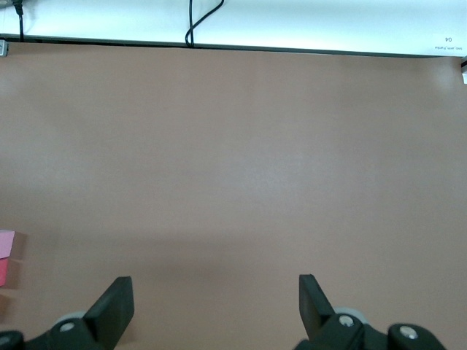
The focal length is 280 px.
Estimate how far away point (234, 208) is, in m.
0.669
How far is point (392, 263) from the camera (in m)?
0.654
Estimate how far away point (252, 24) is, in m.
0.701
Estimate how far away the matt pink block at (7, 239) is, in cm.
65.3
